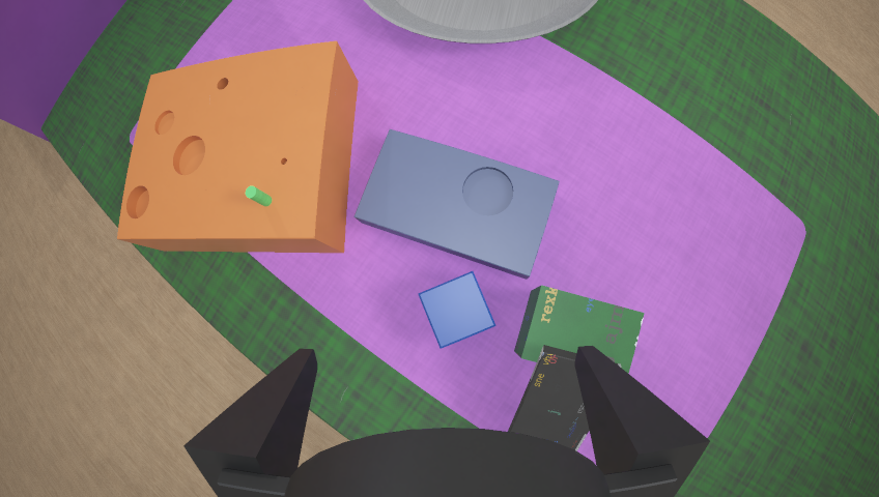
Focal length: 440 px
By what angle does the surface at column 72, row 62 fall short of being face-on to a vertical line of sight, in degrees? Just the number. 89
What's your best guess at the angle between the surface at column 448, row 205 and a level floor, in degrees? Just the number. 0
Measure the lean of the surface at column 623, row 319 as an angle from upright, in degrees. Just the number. 90
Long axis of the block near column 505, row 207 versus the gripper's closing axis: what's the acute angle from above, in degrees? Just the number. 20
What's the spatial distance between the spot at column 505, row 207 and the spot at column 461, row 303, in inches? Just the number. 3
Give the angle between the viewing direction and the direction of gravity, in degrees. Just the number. 10
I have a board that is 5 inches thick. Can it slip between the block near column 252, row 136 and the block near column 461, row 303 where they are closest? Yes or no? No.
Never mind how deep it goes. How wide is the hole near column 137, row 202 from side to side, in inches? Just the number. 1
